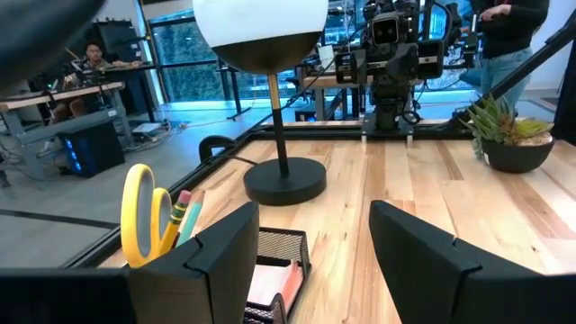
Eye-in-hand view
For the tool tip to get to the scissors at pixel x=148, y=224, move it 11.1 cm left, 5.5 cm down and 8.4 cm forward.
